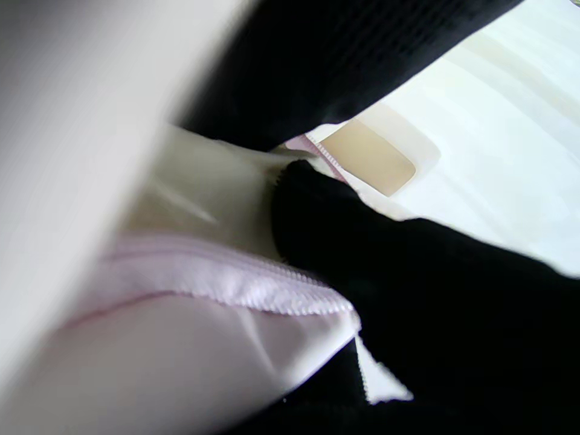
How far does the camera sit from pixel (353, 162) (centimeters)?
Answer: About 46.7 centimeters.
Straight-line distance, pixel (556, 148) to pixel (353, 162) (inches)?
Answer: Just about 11.7 inches.
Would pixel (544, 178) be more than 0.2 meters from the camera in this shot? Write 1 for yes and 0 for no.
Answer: 1
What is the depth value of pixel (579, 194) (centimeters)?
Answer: About 48.3 centimeters from the camera.
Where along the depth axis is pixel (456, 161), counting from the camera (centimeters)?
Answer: The camera is 48.5 centimeters from pixel (456, 161).
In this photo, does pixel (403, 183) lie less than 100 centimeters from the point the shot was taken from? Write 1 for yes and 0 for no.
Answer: 1
